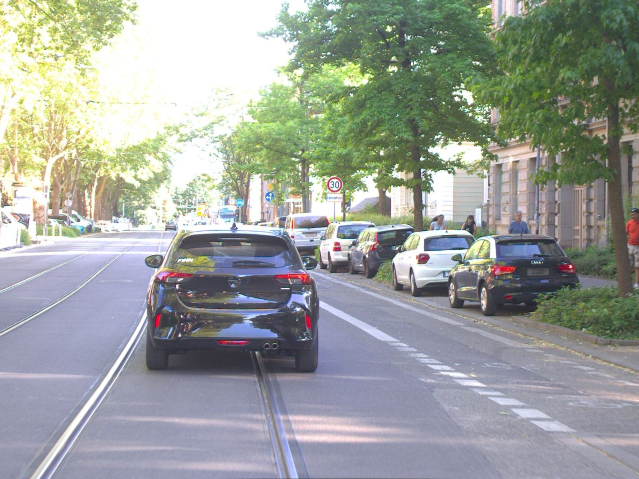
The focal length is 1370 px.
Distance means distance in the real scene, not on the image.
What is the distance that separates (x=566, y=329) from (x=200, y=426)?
11271mm

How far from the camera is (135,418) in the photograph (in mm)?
10271

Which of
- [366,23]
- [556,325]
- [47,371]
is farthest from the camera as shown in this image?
[366,23]

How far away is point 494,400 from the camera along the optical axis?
1184 centimetres

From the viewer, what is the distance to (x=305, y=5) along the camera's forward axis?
120 feet

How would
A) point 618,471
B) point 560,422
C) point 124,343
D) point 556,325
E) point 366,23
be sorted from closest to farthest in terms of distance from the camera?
point 618,471 < point 560,422 < point 124,343 < point 556,325 < point 366,23

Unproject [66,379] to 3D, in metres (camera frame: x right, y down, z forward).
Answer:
(-2.34, 1.29, 12.67)

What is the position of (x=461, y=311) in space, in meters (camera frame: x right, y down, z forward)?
(2.64, 1.33, 25.44)

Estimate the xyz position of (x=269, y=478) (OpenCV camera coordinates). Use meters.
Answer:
(-0.29, 1.40, 8.08)

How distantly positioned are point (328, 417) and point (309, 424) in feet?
1.25

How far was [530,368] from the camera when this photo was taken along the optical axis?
49.5 feet

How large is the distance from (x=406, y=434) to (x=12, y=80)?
70.5 m

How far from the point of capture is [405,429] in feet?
33.4

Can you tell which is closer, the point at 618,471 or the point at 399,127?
the point at 618,471

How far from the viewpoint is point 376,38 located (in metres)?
32.2

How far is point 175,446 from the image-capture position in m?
9.05

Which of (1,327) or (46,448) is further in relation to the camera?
(1,327)

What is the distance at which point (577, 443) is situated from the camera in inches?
384

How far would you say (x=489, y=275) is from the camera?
79.3ft

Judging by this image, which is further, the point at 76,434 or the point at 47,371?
the point at 47,371

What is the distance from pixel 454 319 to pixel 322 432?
12985 mm

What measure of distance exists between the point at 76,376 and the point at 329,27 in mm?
24880

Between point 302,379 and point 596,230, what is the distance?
90.6 feet
